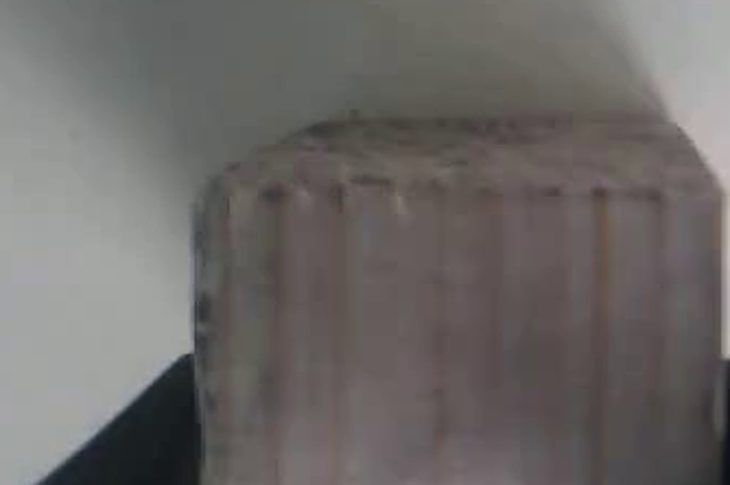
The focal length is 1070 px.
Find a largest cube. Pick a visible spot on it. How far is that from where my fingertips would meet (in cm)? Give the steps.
Where the fingertips would meet: at (460, 425), depth ≈ 12.0 cm
Largest cube: at (460, 320), depth ≈ 8.9 cm
Forward = object depth − fingertip depth = 8.9 − 12.0 = -3.1 cm
Right of the fingertips ≈ 0.0 cm
Down from the fingertips ≈ -1.7 cm
Distance = √(forward² + right² + down²) = √((-3.1)² + 0.0² + (-1.7)²) = 3.5 cm
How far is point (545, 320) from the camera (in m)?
0.089
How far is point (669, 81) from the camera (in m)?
0.146
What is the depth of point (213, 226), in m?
0.091
